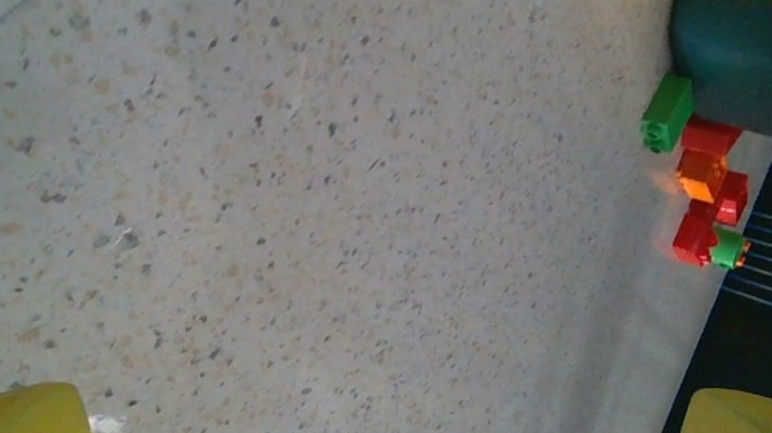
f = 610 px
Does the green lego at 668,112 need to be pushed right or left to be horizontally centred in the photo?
left
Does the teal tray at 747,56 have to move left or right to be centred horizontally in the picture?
left
